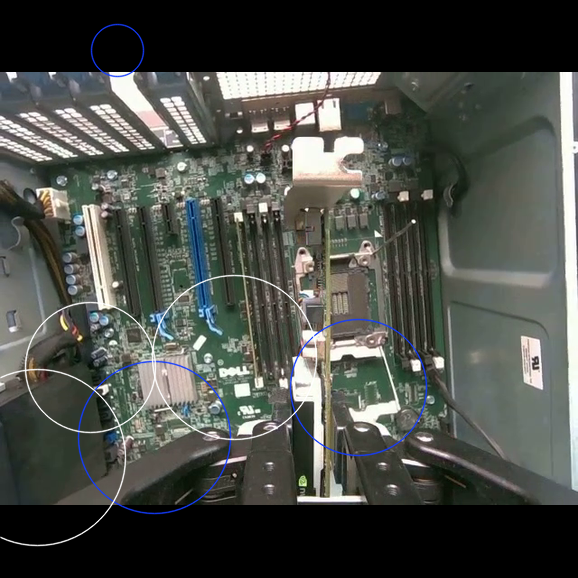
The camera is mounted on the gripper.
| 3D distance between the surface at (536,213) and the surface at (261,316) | 20.7 centimeters |
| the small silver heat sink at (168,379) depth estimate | 30.2 centimeters |
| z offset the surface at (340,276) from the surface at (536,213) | 11.1 centimeters |
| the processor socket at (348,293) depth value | 31.0 centimeters |
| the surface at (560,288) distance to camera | 18.4 centimeters |
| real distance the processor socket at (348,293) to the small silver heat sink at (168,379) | 17.1 centimeters |
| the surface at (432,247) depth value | 31.1 centimeters |
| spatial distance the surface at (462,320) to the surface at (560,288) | 10.7 centimeters |
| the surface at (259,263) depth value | 30.2 centimeters |
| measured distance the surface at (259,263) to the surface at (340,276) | 7.1 centimeters |
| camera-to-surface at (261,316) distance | 30.8 centimeters |
